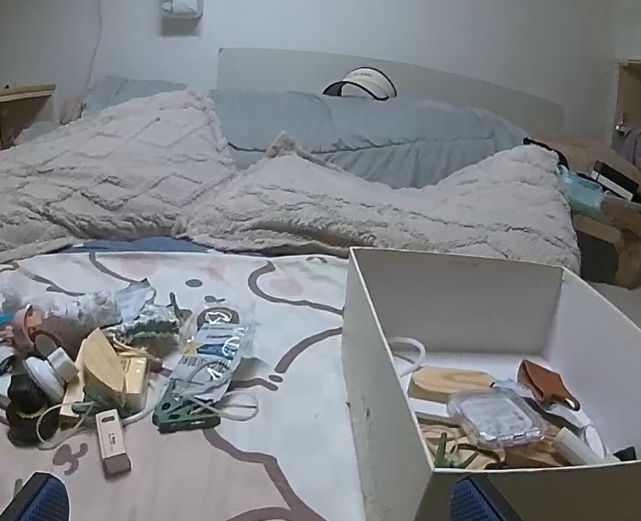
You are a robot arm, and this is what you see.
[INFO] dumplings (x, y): No dumplings visible.
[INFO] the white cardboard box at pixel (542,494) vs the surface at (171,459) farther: The surface at (171,459).
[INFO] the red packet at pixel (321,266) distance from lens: Not in frame.
